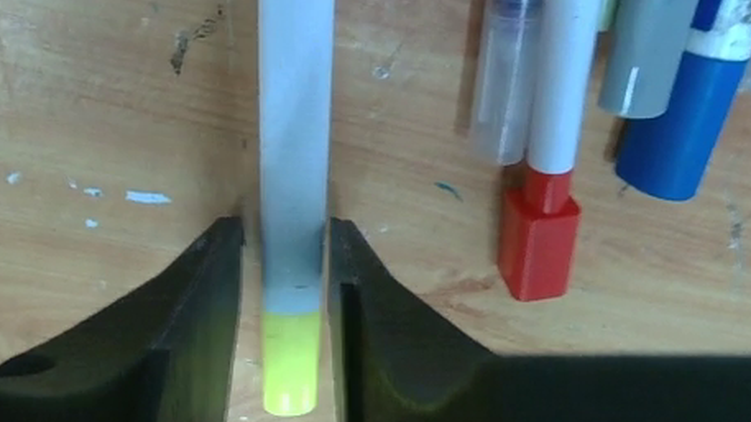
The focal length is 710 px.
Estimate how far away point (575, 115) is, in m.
0.131
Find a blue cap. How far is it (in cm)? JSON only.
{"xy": [669, 140], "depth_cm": 13.7}
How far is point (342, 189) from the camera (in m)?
0.151
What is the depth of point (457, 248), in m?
0.161
